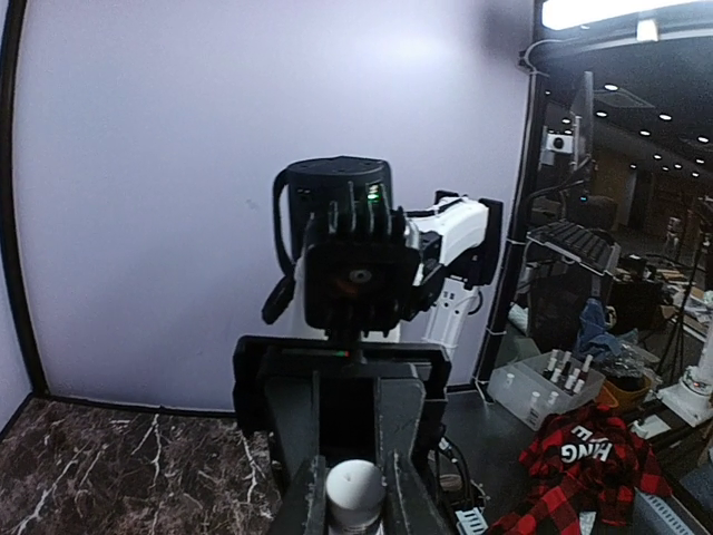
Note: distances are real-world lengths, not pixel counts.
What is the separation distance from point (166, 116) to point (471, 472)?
800 millimetres

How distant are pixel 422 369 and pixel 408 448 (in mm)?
47

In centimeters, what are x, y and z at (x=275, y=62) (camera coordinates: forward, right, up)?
(56.1, -11.8, 33.9)

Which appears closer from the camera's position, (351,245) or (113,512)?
(351,245)

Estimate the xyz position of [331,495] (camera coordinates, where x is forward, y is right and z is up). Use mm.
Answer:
(82, -4, -55)

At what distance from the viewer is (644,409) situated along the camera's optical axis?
2.342ft

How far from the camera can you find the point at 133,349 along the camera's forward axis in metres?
0.668

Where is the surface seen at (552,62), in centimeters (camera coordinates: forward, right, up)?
(54.7, 36.4, 36.7)

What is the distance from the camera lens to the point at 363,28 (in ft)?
1.850

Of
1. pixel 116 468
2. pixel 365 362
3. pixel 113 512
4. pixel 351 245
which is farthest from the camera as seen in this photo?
pixel 116 468

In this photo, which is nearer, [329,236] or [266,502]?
[266,502]

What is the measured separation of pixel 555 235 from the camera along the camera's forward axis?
67.4cm

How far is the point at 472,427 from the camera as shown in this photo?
703 millimetres

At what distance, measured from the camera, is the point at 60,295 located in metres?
0.609

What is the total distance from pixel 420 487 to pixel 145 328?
714mm

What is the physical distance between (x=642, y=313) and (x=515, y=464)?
3387 millimetres

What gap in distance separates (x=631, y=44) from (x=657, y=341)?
3.468 metres

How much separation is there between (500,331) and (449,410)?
0.203 metres

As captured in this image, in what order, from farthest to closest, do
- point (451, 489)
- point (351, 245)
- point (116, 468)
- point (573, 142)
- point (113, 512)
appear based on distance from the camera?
point (573, 142) → point (116, 468) → point (113, 512) → point (351, 245) → point (451, 489)

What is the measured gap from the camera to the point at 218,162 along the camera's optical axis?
0.596 meters

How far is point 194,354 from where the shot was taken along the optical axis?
69.4cm

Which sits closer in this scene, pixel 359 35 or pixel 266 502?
pixel 266 502

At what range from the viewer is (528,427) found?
0.697m
